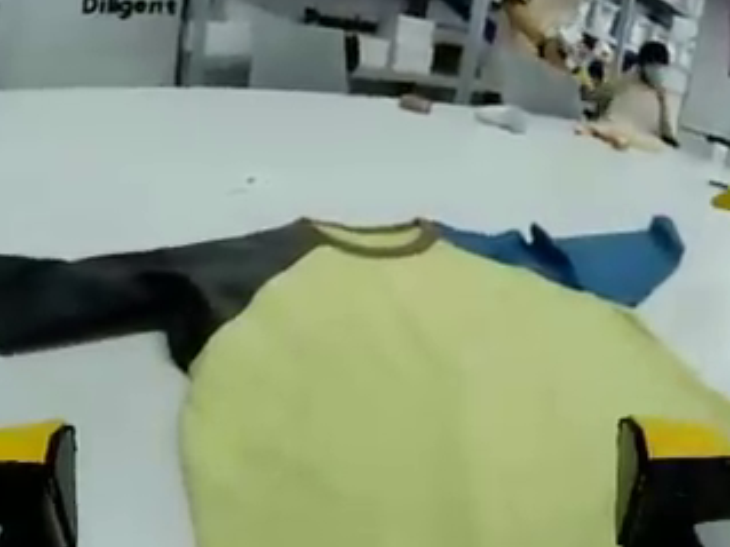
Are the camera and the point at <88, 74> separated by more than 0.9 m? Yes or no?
yes
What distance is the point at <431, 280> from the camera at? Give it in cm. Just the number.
38.7
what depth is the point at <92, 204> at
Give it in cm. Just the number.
41.0
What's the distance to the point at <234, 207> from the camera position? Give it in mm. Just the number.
459
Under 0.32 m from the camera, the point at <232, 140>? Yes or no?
no
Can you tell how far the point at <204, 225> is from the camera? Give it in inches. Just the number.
16.3
